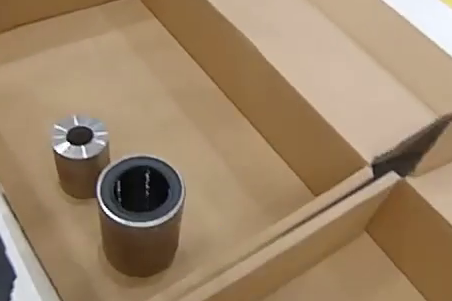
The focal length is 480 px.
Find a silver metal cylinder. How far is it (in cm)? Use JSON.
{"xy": [81, 139], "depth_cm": 33.0}
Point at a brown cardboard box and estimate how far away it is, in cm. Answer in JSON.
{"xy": [223, 48], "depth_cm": 40.8}
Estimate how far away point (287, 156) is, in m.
0.391
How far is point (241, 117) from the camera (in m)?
0.415
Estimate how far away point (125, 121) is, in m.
0.393
